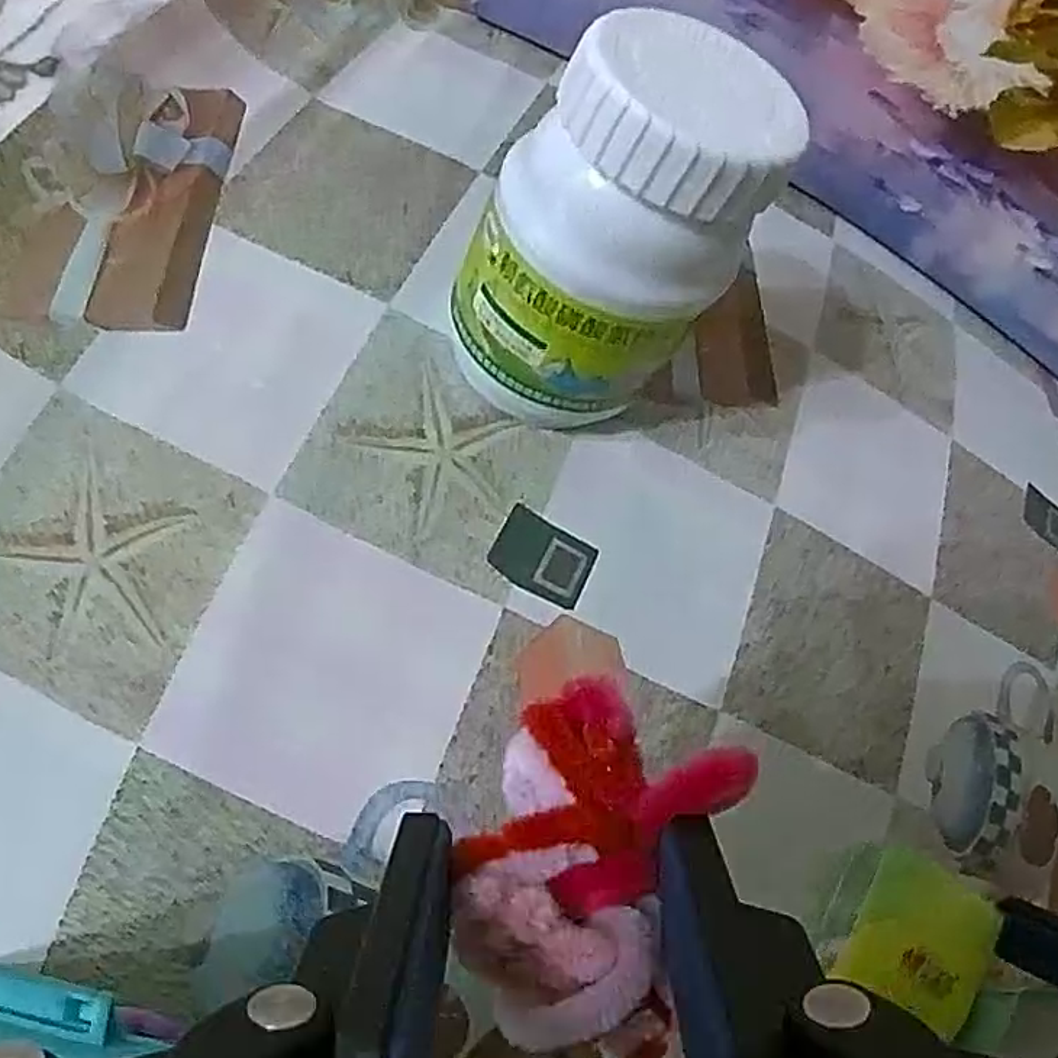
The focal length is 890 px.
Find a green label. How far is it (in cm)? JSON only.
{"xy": [568, 352], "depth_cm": 19.8}
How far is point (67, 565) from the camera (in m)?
0.180
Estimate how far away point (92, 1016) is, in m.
0.091
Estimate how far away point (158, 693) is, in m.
0.180
